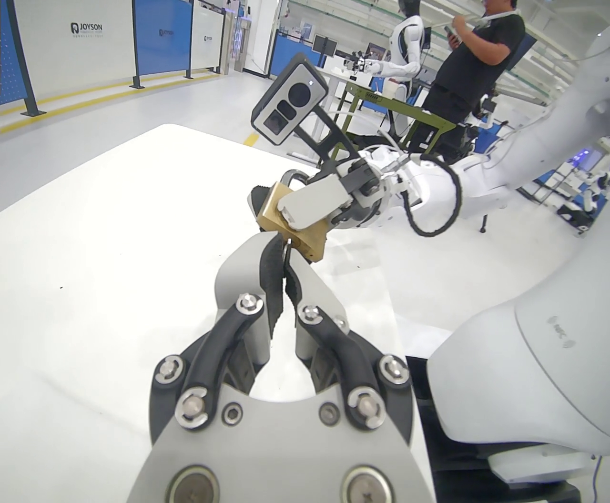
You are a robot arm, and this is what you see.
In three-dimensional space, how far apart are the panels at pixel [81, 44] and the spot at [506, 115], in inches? 249 in
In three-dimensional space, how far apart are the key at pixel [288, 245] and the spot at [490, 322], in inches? 14 in
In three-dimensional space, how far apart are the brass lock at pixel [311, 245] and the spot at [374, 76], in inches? 107 in
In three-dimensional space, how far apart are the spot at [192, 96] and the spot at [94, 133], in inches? 72 in
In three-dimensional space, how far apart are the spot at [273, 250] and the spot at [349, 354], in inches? 2 in
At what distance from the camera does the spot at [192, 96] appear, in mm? 3035 mm
